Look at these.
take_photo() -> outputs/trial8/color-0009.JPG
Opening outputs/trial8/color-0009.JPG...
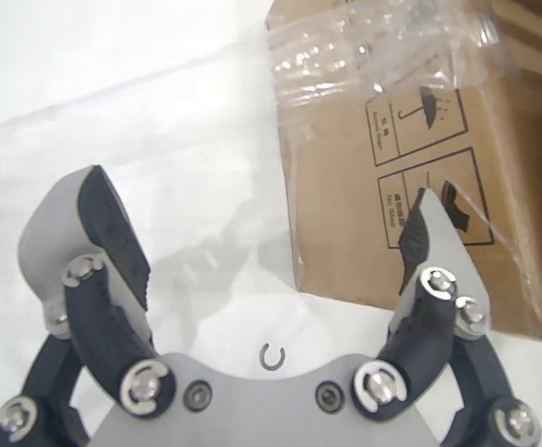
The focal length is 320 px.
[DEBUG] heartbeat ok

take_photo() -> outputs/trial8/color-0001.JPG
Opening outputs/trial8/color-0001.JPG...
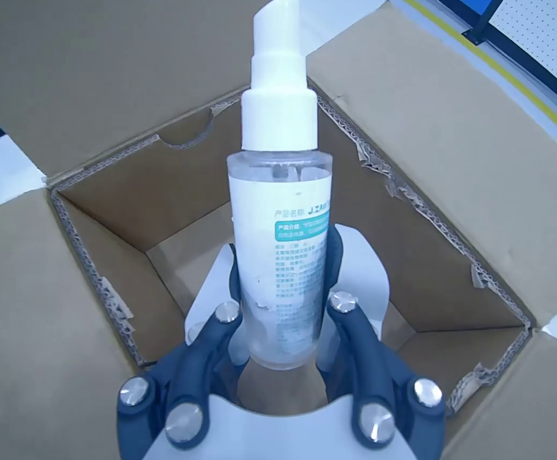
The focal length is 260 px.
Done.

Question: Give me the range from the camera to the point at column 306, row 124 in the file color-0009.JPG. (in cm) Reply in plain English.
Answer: 20.3cm from the camera.

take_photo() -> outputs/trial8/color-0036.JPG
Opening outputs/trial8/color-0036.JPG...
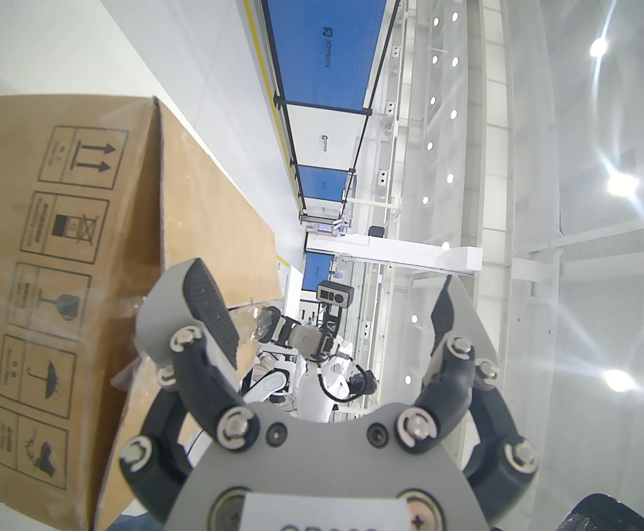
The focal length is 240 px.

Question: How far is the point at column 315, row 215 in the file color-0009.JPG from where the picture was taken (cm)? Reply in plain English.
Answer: 20.3cm.

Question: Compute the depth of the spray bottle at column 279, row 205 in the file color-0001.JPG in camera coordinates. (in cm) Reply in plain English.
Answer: Somewhere near 8.9cm.

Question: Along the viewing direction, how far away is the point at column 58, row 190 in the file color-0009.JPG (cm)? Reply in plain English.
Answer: About 9.0cm from the camera.

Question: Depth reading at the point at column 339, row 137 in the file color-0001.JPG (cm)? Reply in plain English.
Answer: 22.9cm or so.

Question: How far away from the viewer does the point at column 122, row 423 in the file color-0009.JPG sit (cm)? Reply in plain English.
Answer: Maybe 6.0cm.

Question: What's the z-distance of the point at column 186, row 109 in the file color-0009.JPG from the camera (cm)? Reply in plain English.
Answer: That's 22.2cm.

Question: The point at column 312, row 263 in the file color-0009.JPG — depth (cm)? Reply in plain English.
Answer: 21.2cm, roughly.

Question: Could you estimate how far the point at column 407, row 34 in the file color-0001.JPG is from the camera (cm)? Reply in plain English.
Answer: Estimated at 24.2cm.

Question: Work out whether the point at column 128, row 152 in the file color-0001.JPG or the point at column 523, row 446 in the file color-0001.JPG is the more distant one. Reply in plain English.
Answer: That would be the point at column 128, row 152 in the file color-0001.JPG.

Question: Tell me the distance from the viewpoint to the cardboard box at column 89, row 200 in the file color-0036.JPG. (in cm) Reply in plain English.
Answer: Roughly 11.5cm.

